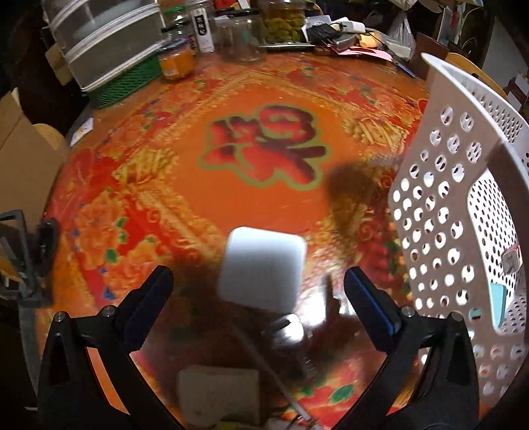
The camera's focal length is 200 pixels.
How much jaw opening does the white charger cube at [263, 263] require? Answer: Roughly 4.6 centimeters.
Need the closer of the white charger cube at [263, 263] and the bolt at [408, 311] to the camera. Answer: The bolt.
